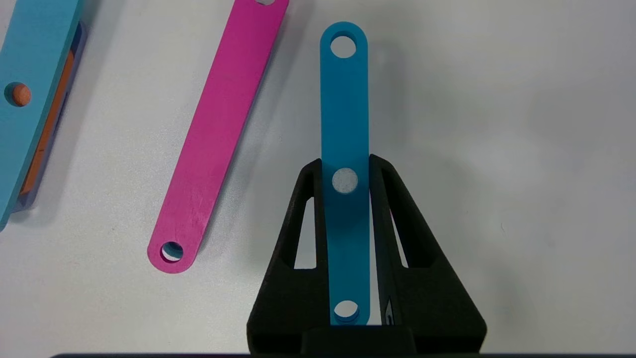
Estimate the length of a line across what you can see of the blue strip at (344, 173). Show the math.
Actual span ≈ 1.8 cm
Opposite edges: (322, 173), (368, 173)
Apparent span = 368 - 322 = 46 px
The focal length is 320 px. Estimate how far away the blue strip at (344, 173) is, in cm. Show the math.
Depth = focal length × actual span / apparent span = 320 × 1.8 / 46 = 12.5 cm
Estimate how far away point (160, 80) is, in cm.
14.0
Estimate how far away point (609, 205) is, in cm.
16.5
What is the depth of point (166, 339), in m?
0.151
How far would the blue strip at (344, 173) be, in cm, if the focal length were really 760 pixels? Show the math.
Depth = focal length × actual span / apparent span = 760 × 1.8 / 46 = 29.7 cm
